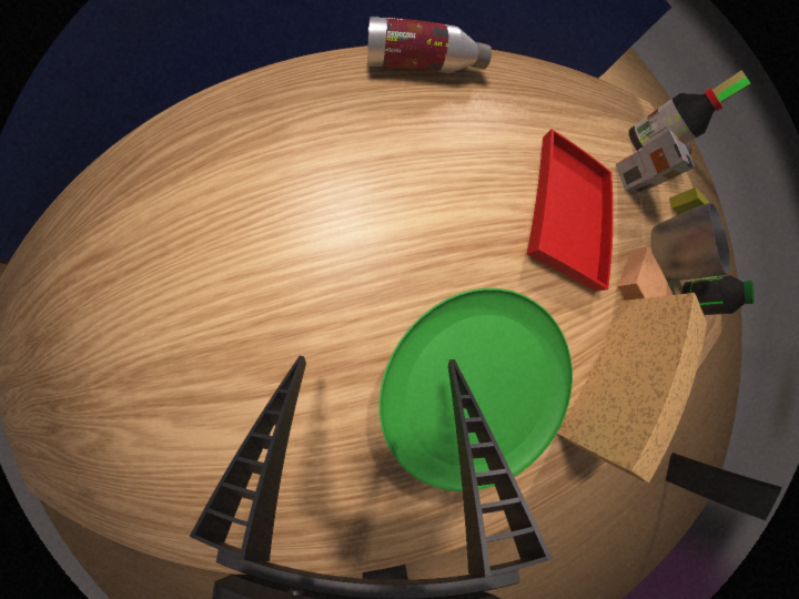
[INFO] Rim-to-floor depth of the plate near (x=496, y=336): 0.4 inches
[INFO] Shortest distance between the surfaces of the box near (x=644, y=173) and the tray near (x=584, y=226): 1.8 inches
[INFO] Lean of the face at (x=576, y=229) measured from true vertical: 90°
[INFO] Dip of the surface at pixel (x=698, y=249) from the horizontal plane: 89°
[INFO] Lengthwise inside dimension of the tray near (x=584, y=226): 5.2 inches
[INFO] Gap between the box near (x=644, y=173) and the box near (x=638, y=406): 5.7 inches
